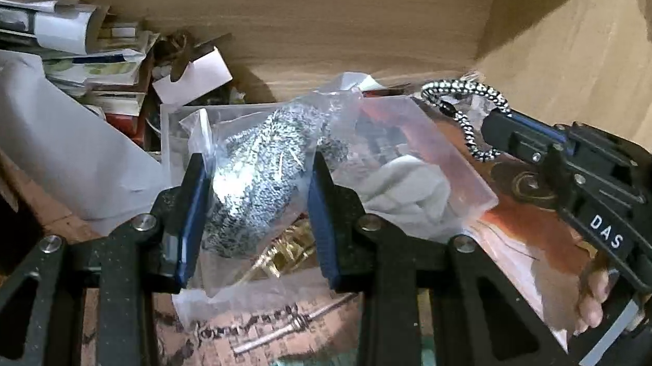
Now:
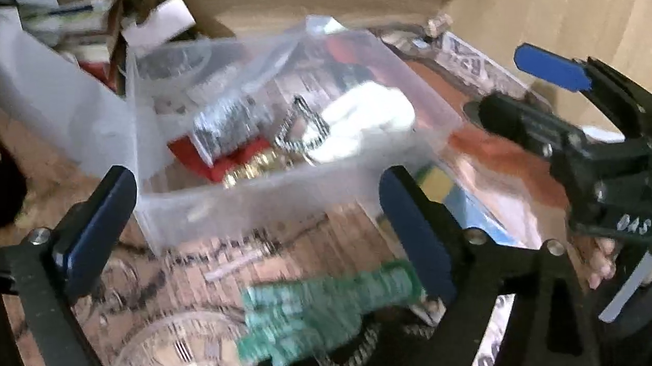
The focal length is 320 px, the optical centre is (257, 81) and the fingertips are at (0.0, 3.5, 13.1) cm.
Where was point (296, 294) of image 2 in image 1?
out of view
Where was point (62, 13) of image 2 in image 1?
[89, 61]
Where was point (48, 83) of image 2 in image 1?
[70, 136]
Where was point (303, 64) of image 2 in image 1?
[338, 126]
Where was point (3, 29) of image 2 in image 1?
[23, 76]
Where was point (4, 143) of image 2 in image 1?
[21, 195]
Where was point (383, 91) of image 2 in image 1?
[422, 165]
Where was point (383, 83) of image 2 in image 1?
[417, 151]
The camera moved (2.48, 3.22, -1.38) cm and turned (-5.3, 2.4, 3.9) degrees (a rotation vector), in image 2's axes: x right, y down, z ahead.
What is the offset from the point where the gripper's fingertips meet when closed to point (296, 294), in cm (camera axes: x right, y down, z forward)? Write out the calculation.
Same point in image 1: out of view, so can't triangulate
Depth ≈ 15.9 cm
Right of the camera ≈ 2.3 cm
Down from the camera ≈ 12.7 cm
Offset = (right, down, depth) - fingertips = (2.3, 12.7, 15.9) - (0.0, 3.5, 13.1) = (2.3, 9.2, 2.8) cm
Would the fingertips close on that exact spot? no
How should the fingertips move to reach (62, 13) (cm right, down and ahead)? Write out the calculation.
Same point in image 1: (89, 61)
Lens distortion: too large to triangulate
Depth ≈ 23.6 cm
Right of the camera ≈ -17.0 cm
Down from the camera ≈ -6.0 cm
Offset = (right, down, depth) - fingertips = (-17.0, -6.0, 23.6) - (0.0, 3.5, 13.1) = (-17.0, -9.5, 10.5) cm
Would the fingertips close on that exact spot? no
